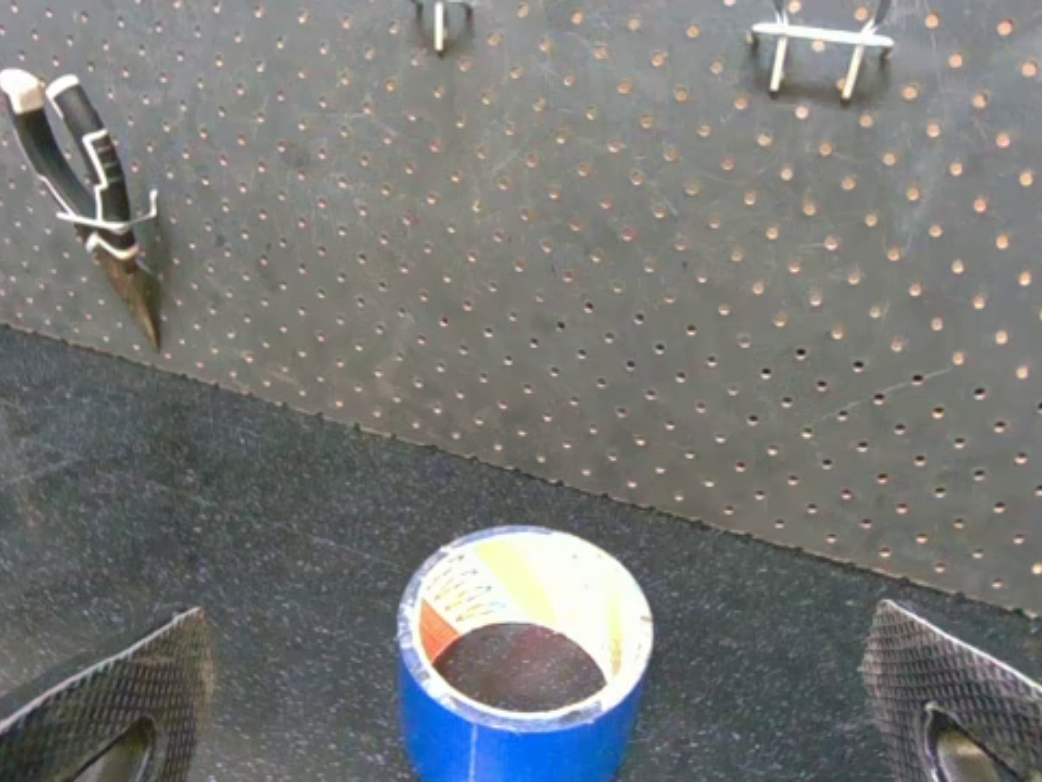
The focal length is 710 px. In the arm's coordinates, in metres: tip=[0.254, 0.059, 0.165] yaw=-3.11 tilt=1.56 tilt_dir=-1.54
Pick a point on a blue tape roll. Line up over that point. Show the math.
Blue tape roll: at (517, 650)
Spot straight below the gripper: below the image
Gap right in the image ≈ 0.004 m
Gap up in the image ≈ 0.136 m
Image right, in the arm's axes = (cos(yaw), sin(yaw)) = (cos(-3.11), sin(-3.11)) = (-1.000, -0.032)
Image up, in the arm's axes = (-sin(yaw), cos(yaw)) = (0.032, -1.000)
Move = gap right × image right + gap up × image up = 0.004 × (-1.000, -0.032) + 0.136 × (0.032, -1.000) = (0.000, -0.136) m
Target = tip + move = (0.254, 0.059) + (0.000, -0.136) = (0.254, -0.077) m
Length of the move = √(0.000² + (-0.136)²) = 0.136 m
Lined up before the move (within 0.02 m)? 0.136 ≥ 0.02, so no
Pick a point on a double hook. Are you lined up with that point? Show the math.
Double hook: at (821, 33)
Spot straight below the gripper: below the image
Gap right in the image ≈ 0.101 m
Gap up in the image ≈ 0.249 m
Image right, in the arm's axes = (cos(yaw), sin(yaw)) = (cos(-3.11), sin(-3.11)) = (-1.000, -0.032)
Image up, in the arm's axes = (-sin(yaw), cos(yaw)) = (0.032, -1.000)
Move = gap right × image right + gap up × image up = 0.101 × (-1.000, -0.032) + 0.249 × (0.032, -1.000) = (-0.093, -0.252) m
Target = tip + move = (0.254, 0.059) + (-0.093, -0.252) = (0.161, -0.193) m
Length of the move = √((-0.093)² + (-0.252)²) = 0.269 m
Lined up (within 0.02 m)? 0.269 ≥ 0.02, so no
